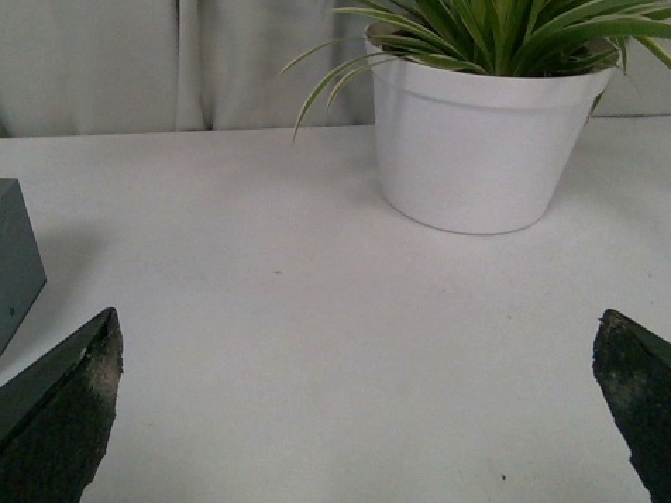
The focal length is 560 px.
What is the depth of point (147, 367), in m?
0.324
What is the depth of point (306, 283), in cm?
39.0
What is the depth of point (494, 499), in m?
0.255
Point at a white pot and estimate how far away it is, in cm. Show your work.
Pixel: (474, 147)
Opposite edges: (377, 142), (570, 152)
Size in the image = √((570 − 377)² + (152 − 142)²) = 193 px
Physical size ≈ 14.5 cm
Distance from the camera = focal length × physical size ÷ size in the image = 560 × 14.5 ÷ 193 = 42.1 cm
